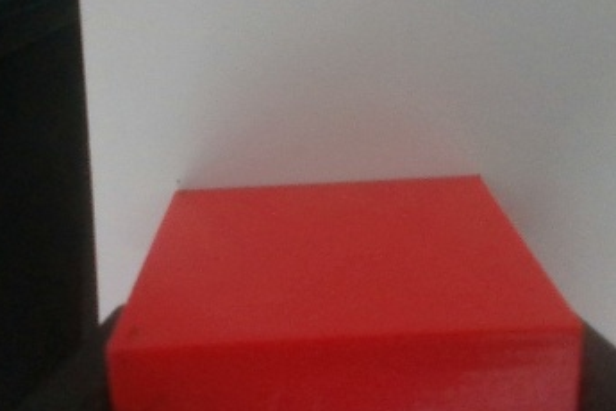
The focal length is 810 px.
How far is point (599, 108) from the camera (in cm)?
14.1
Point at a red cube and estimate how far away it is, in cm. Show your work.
Pixel: (343, 349)
Endpoints: (115, 331), (581, 331)
Span in pixels = 581 - 115 = 466 px
True span ≈ 5.4 cm
Distance from the camera = focal length · true span / span in pixels = 810 · 5.4 / 466 = 9.4 cm
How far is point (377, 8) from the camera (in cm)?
13.6
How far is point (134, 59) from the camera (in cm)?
13.9
